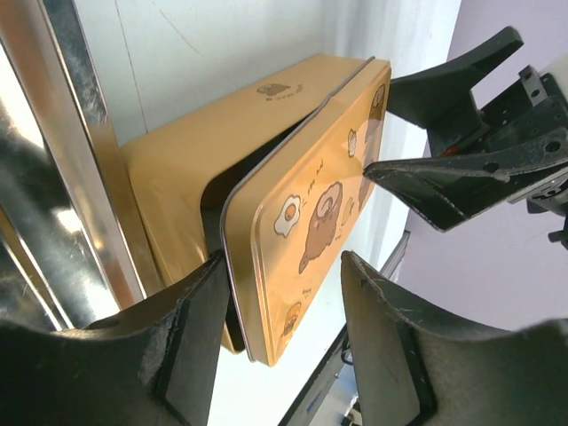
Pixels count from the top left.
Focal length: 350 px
- Who's closer to the camera, pixel (306, 265) or pixel (99, 227)?
- pixel (99, 227)
- Who's closer to the camera, pixel (212, 14) or pixel (443, 161)?
- pixel (212, 14)
- Who's closer to the camera, pixel (553, 249) or pixel (41, 286)?
- pixel (41, 286)
- I want to know how far pixel (164, 50) is from the camera. No need to be exact.
- around 144 mm
- How far are pixel (443, 161) and pixel (99, 227) from each other? No need to be exact.
- around 211 mm
